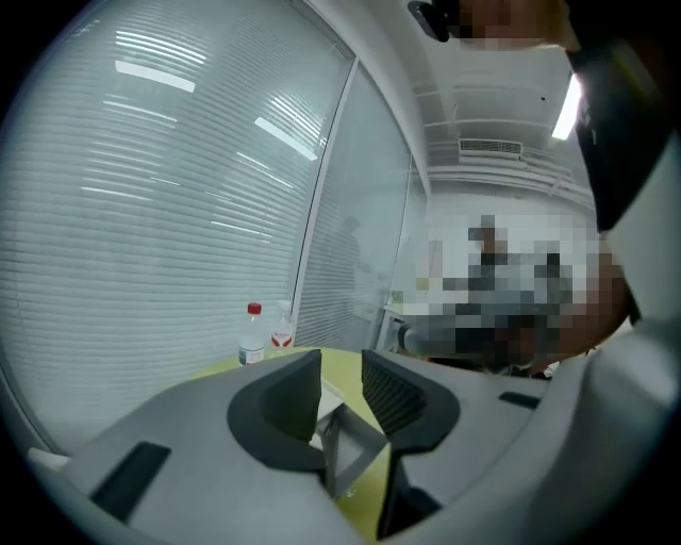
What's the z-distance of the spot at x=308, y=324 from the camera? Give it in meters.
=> Approximately 0.745 meters.
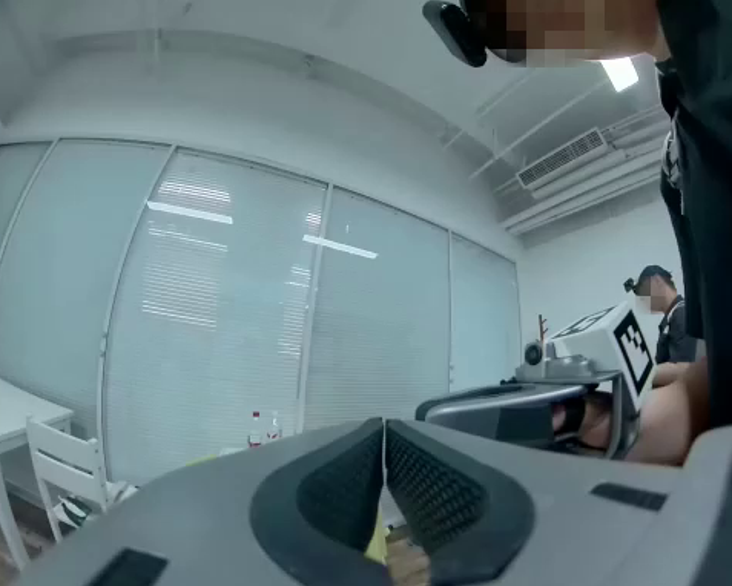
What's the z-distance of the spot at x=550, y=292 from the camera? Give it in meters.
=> Approximately 2.087 meters.
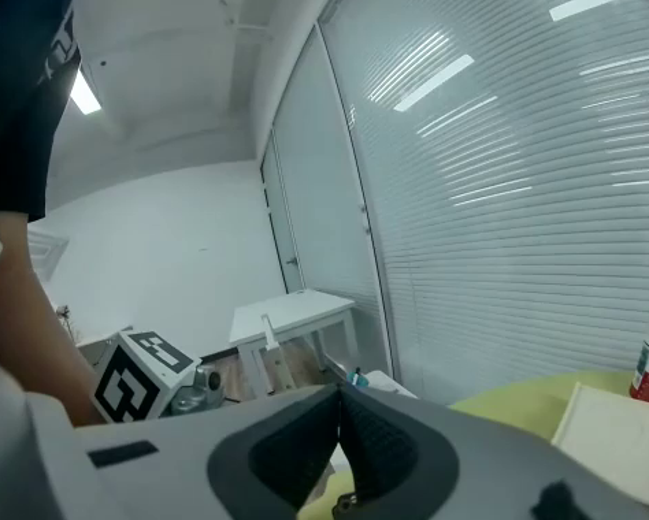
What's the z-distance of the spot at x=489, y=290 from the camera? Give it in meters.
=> Approximately 0.479 meters.
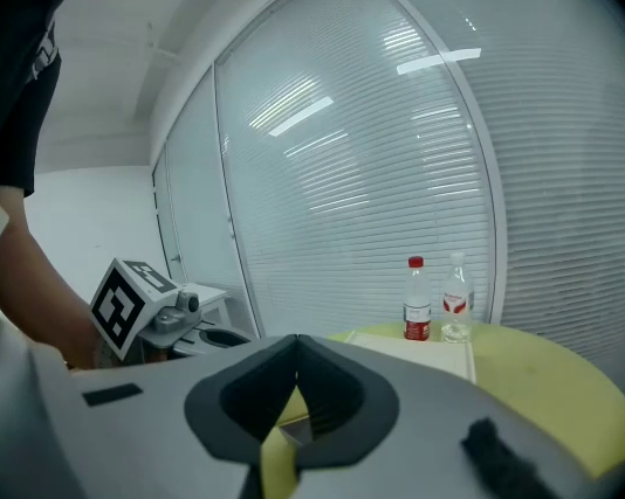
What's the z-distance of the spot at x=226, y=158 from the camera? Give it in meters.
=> Approximately 0.902 meters.
